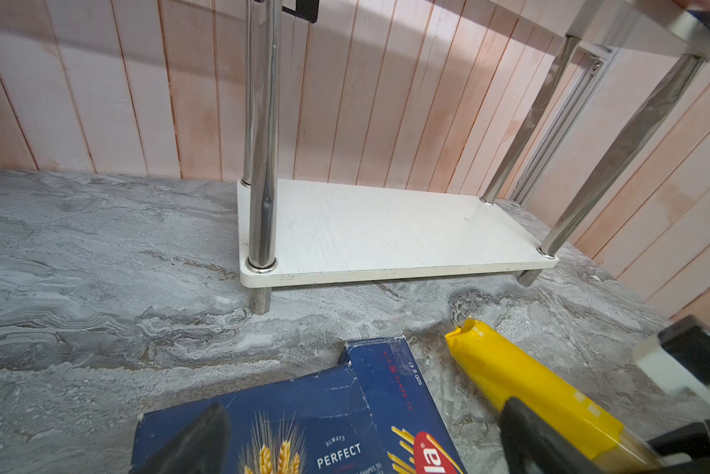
up or down in the image to move the gripper toward the Barilla spaghetti box at pixel <422, 458>?
(A) up
(B) down
B
Which direction should the gripper move sideways to give the yellow bag at pixel <502, 370> a wide berth?
(A) right
(B) left
B
The gripper won't move. Which way, right or left in this image, does the Barilla spaghetti box at pixel <422, 458> have to travel to get in line with it?
(A) right
(B) left
B
